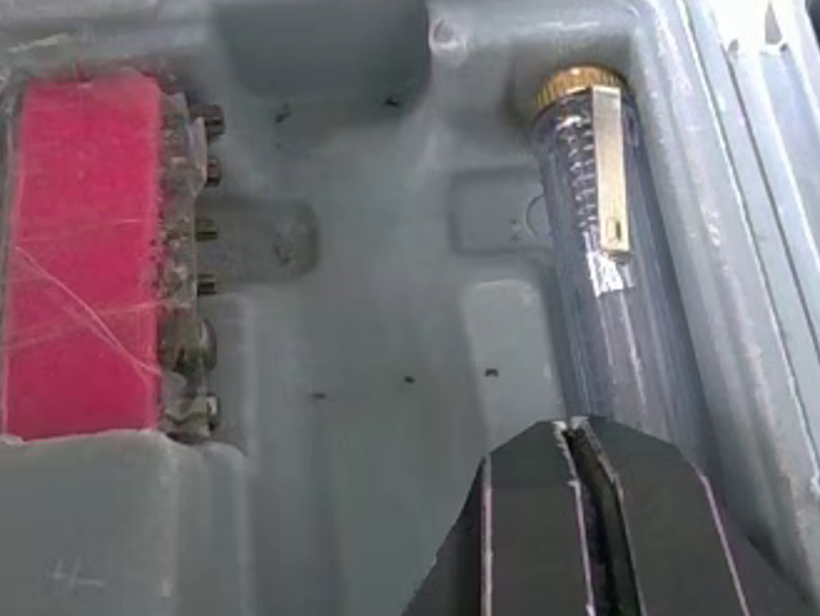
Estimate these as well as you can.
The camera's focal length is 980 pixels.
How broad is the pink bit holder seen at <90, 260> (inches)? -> 0.7 in
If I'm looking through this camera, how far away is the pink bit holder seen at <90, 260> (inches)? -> 4.3 in
